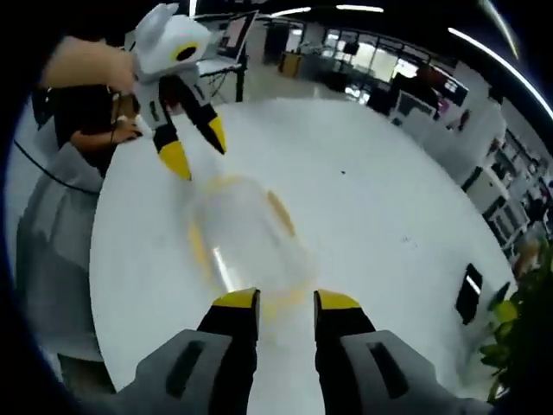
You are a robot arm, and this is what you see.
the point at (216, 265) distance to camera = 24 centimeters
estimated depth of the point at (338, 73) = 368 centimeters
distance the point at (354, 293) to the point at (338, 73) = 524 centimeters
lens-to-point at (354, 293) distance = 24 centimeters
Distance (the point at (276, 201), the point at (237, 188)) = 8 centimeters
depth at the point at (264, 175) = 36 centimeters
